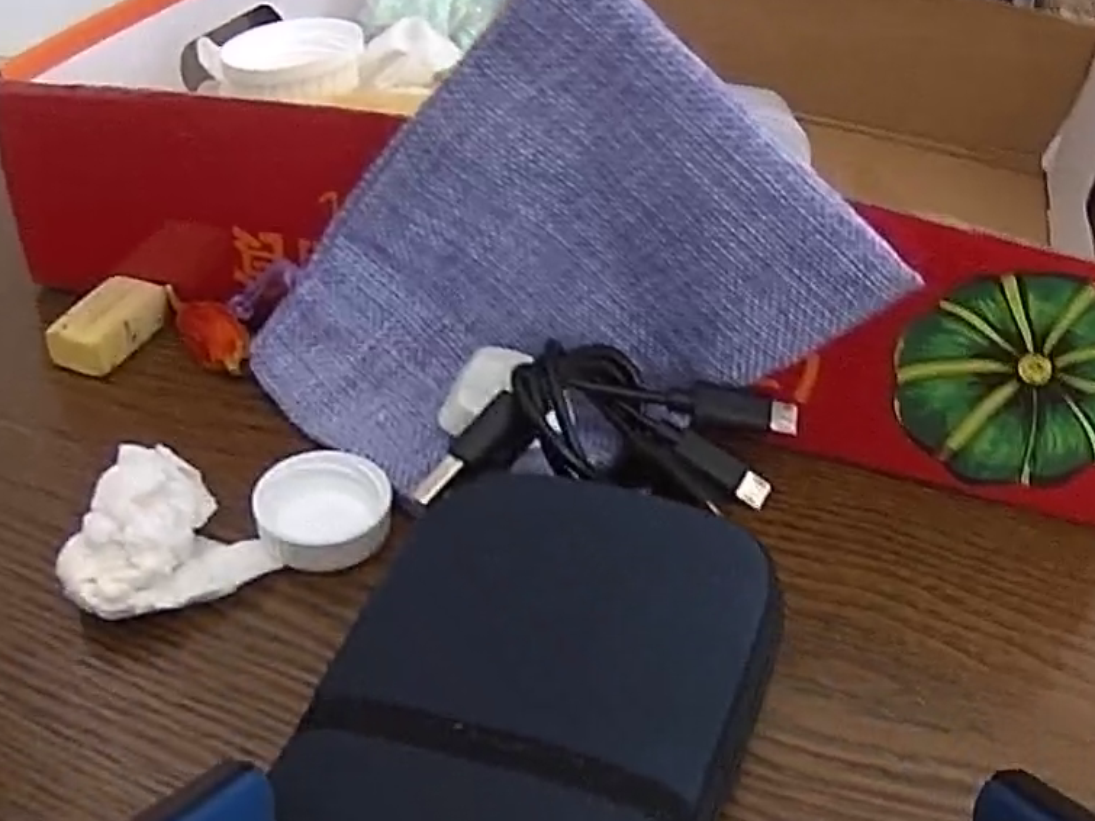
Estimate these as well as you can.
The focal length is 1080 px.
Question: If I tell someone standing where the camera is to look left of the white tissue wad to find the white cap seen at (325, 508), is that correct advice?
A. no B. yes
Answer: A. no

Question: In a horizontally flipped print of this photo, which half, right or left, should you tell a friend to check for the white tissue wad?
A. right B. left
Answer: A. right

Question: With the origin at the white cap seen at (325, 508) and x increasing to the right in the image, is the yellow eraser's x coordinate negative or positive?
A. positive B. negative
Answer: B. negative

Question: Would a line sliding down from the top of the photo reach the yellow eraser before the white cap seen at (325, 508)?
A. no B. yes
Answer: B. yes

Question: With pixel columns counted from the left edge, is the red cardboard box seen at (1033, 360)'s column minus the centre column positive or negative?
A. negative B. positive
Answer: B. positive

